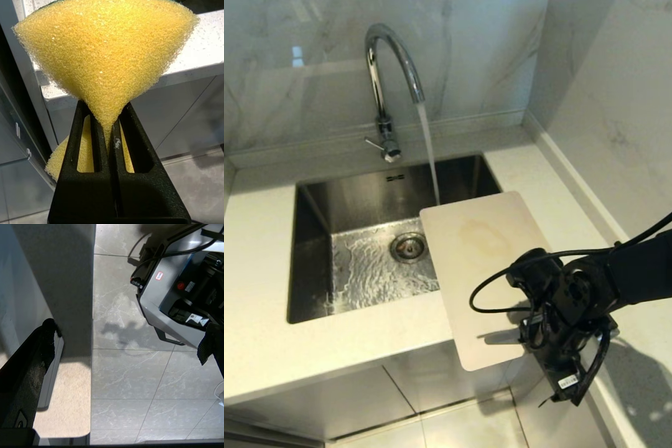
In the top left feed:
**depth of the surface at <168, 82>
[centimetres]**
Around 42.8 cm.

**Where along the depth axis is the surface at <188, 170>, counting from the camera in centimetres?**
It's 103.0 cm away.

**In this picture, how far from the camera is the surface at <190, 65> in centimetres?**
Roughly 41.2 cm.

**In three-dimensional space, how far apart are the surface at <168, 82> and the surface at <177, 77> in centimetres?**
I get 1.6 cm.

